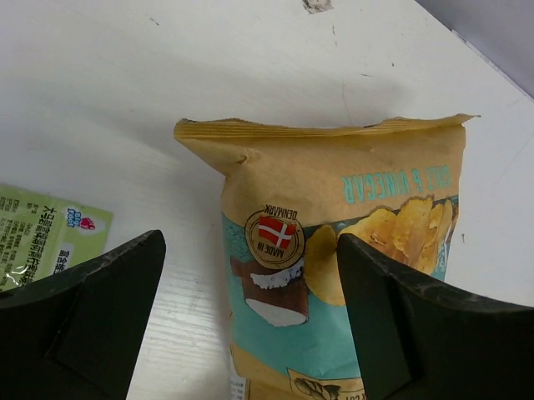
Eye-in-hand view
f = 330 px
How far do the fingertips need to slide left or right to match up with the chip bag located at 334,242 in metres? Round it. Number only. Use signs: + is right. 0.04
